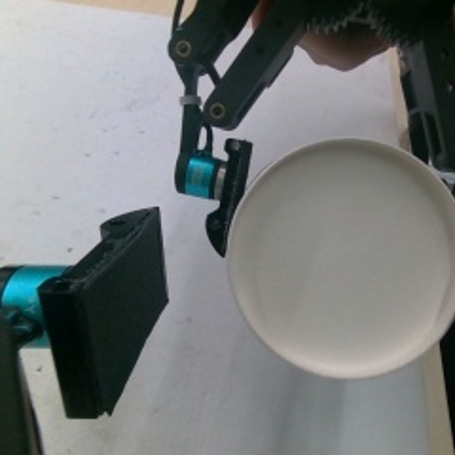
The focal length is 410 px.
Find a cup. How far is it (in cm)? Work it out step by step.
Pixel: (347, 256)
Endpoints: (282, 158), (415, 356)
Size in the image = √((415 - 282)² + (356 - 158)²) = 239 px
Physical size ≈ 5.6 cm
Depth = focal length · physical size / size in the image = 410 · 5.6 / 239 = 9.6 cm
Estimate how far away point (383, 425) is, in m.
0.188
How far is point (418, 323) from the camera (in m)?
0.098
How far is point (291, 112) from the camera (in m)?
0.338
